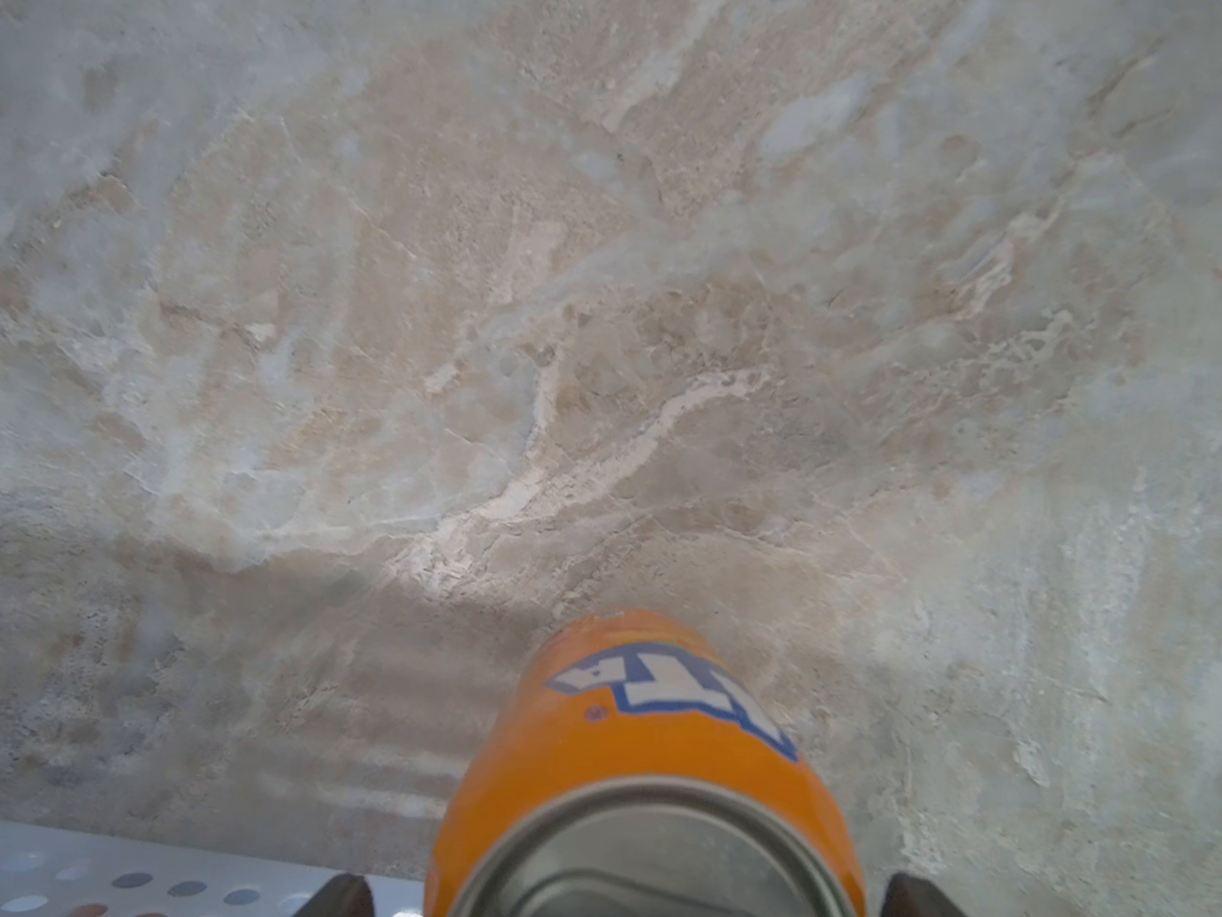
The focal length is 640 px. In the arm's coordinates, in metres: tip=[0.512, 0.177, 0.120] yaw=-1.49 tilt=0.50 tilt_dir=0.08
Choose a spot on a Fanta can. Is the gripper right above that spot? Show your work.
Fanta can: pixel (644, 888)
Going straight down, the gripper lands at: (629, 908)
Offset right in the image ~ 0.002 m
Offset up in the image ~ 0.010 m
Image right, in the arm's axes = (cos(yaw), sin(yaw)) = (cos(-1.49), sin(-1.49)) = (0.081, -0.997)
Image up, in the arm's axes = (-sin(yaw), cos(yaw)) = (0.997, 0.081)
Move = offset right * image right + offset up * image up = 0.002 * (0.081, -0.997) + 0.010 * (0.997, 0.081) = (0.010, -0.001) m
Target = tip + move = (0.512, 0.177) + (0.010, -0.001) = (0.522, 0.176) m
Distance to move = sqrt(0.010**2 + (-0.001)**2) = 0.010 m
Lined up (within 0.02 m)? 0.010 < 0.02, so yes
